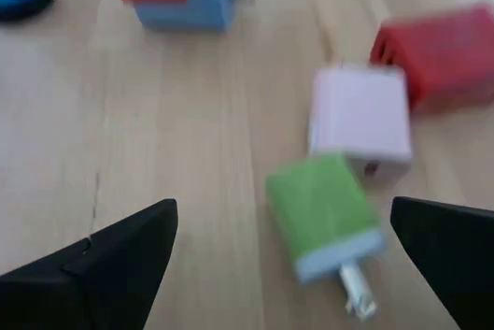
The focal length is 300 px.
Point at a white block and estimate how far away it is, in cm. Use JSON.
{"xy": [358, 112], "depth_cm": 12.4}
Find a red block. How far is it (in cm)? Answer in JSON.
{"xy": [453, 55], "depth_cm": 13.5}
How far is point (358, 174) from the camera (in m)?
0.134
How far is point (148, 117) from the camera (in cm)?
15.7
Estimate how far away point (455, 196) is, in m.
0.133
